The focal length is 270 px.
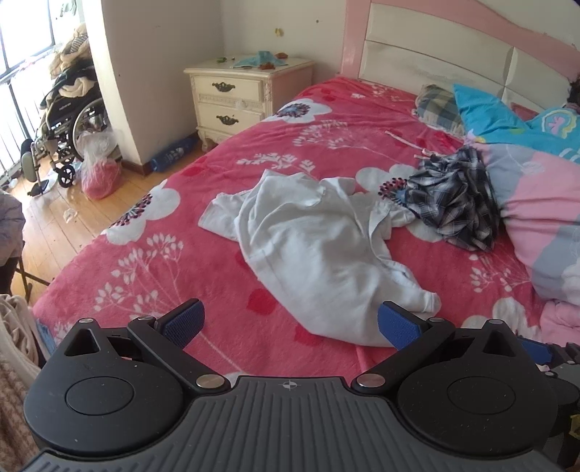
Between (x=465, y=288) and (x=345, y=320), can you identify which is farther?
(x=465, y=288)

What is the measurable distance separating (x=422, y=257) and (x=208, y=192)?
444mm

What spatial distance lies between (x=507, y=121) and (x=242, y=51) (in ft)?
4.923

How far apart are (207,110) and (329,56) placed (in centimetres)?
69.5

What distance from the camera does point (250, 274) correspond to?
431 mm

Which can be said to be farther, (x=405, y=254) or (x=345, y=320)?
(x=405, y=254)

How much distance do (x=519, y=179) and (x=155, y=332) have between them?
60.3 cm

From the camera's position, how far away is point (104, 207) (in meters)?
1.259

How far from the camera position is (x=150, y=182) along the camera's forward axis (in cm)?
137.8

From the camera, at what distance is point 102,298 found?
37.6cm

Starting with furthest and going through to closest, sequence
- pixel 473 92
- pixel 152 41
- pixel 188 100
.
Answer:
pixel 188 100
pixel 152 41
pixel 473 92

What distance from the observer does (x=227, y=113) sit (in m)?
1.231

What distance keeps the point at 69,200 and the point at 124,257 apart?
4.840 feet

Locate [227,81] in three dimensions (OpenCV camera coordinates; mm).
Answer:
(-294, -730, 1083)

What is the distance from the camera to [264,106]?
110.1cm

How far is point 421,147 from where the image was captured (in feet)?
2.282

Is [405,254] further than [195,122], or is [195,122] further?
[195,122]

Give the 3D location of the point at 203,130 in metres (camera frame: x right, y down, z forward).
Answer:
(-0.502, -0.620, 1.412)

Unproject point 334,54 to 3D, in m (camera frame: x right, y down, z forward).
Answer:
(0.219, -0.931, 1.131)

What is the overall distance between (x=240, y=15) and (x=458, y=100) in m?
1.338

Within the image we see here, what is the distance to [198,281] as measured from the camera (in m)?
0.416

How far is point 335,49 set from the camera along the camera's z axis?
1.110 meters

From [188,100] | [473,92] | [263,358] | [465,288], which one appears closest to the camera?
[263,358]
